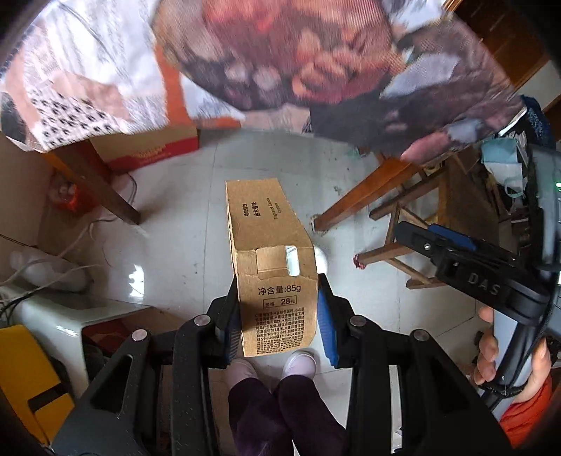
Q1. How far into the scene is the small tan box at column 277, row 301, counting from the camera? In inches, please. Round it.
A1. The small tan box at column 277, row 301 sits about 4 inches away.

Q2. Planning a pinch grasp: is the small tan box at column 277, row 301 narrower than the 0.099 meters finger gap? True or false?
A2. True.

